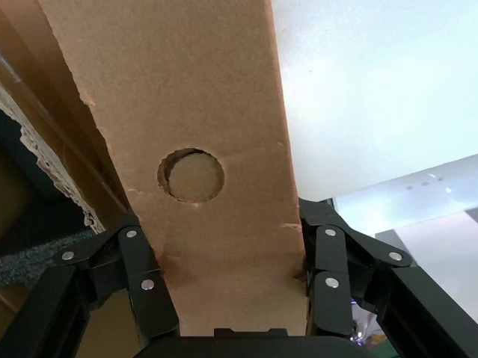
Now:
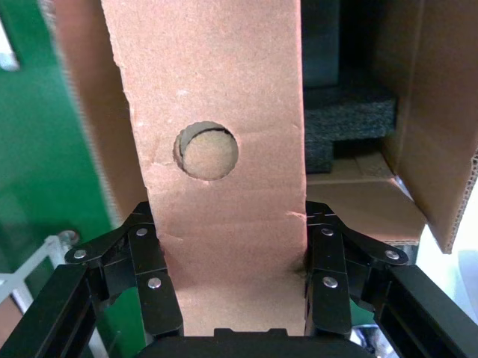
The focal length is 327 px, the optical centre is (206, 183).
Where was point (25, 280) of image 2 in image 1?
out of view
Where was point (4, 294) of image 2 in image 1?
out of view
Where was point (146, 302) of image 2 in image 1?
on the gripper
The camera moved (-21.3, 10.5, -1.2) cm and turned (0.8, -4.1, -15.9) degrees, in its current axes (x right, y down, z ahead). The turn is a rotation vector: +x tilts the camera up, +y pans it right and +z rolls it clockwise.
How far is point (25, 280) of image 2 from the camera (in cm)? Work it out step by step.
In image 1: out of view, so can't triangulate
Estimated depth ≈ 114.3 cm
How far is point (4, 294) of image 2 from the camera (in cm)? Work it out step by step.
In image 1: out of view, so can't triangulate
Estimated depth ≈ 102.8 cm
